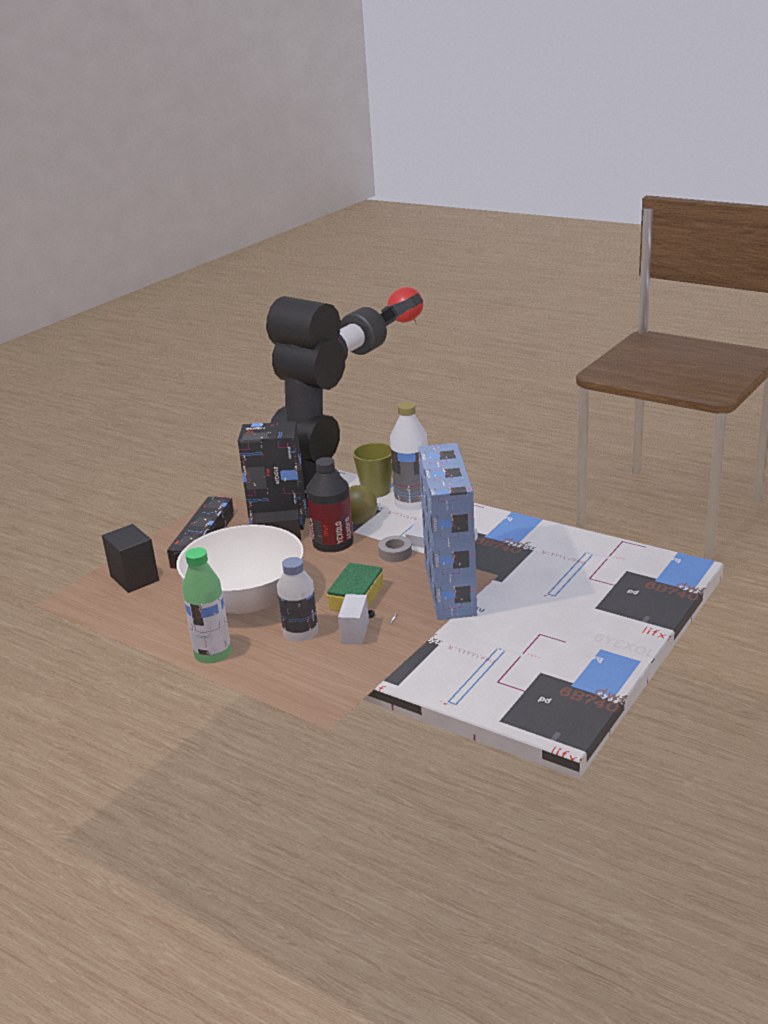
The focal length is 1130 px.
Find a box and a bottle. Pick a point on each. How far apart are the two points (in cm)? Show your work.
Box: pixel (448, 530), depth: about 160.3 cm
Bottle: pixel (297, 601), depth: about 161.7 cm
Gap across the image: about 23.8 cm
Depth gap = 161.7 - 160.3 = 1.4 cm
Straight-line distance = sqrt(gap across the image^2 + depth gap^2) = sqrt(23.8^2 + 1.4^2) = 23.8 cm
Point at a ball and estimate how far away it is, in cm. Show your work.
Location: (362, 503)
Edge pixels: (362, 485), (365, 521)
Size in pixels = sqrt((365 - 362)^2 + (521 - 485)^2) = 36 px
Physical size: about 6.1 cm
Depth = focal length * physical size / size in pixels = 1130 * 6.1 / 36 = 191.5 cm
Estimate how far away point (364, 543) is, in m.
1.888
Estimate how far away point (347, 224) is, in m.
6.413
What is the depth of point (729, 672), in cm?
262.0
